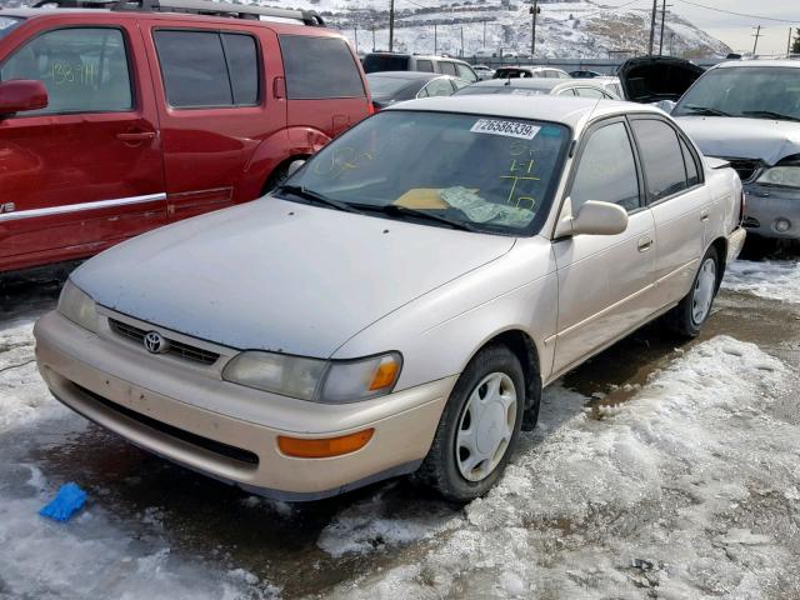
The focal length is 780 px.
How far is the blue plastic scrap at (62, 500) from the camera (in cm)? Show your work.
Endpoints: (79, 486), (49, 519)
Actual size ≈ 16.8 cm
Size in pixels = √((79 − 49)² + (519 − 486)²) = 45 px
Depth = focal length × actual size / size in pixels = 780 × 16.8 / 45 = 291.2 cm
